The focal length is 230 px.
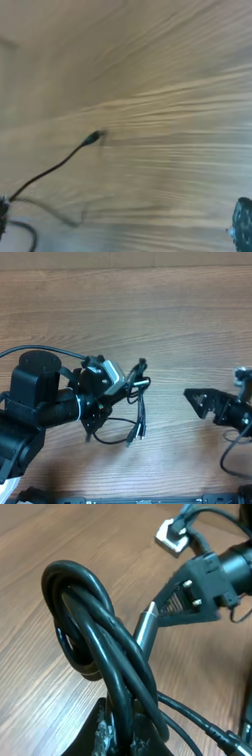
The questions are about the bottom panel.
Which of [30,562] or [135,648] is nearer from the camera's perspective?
[135,648]

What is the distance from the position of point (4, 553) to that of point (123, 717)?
0.67m

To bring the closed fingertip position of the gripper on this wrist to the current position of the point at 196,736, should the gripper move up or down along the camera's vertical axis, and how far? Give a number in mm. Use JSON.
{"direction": "down", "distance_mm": 153}

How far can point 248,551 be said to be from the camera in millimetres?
243

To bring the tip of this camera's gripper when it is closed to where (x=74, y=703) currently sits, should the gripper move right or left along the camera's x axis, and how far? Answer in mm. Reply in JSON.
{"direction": "left", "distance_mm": 90}

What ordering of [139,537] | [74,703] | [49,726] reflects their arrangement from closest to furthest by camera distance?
[49,726], [74,703], [139,537]

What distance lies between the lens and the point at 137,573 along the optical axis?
0.62 metres

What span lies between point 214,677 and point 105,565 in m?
0.40

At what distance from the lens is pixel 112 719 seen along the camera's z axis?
0.08 meters

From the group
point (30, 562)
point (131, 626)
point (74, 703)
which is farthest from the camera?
point (30, 562)

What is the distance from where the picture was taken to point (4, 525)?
0.65 meters

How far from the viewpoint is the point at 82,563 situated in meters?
0.62

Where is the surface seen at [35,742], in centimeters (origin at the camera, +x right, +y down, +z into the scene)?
(-14.6, 18.1, 36.3)

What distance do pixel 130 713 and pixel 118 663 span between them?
17 mm

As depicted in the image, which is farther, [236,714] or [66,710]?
[236,714]

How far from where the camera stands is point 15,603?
0.52 m

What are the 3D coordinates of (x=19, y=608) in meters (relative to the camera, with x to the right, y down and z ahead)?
(-0.241, -0.050, 0.510)

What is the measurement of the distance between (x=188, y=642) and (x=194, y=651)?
2.5 cm

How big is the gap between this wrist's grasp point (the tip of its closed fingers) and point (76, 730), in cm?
32.6

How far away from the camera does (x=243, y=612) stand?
1.925 feet

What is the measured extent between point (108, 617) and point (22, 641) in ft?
1.43

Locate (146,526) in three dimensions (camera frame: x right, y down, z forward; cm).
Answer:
(7.0, -34.9, 76.8)

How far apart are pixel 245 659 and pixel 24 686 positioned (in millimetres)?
461

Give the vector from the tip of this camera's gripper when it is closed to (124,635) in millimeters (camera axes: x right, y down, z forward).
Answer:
(1, -32, -13)

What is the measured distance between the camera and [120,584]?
593 mm

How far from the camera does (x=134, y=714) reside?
81 mm

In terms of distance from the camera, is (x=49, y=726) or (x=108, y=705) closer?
(x=108, y=705)
